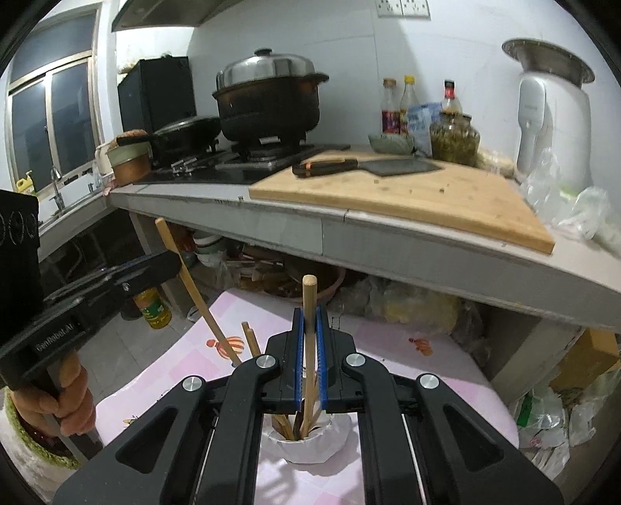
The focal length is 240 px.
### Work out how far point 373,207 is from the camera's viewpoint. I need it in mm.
278 millimeters

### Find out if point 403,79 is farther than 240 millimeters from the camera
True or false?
true

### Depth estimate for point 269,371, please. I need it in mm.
74 millimeters

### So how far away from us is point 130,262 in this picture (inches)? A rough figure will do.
5 inches

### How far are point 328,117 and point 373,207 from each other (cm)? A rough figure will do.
65 centimeters

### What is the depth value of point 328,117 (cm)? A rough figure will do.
75 centimeters

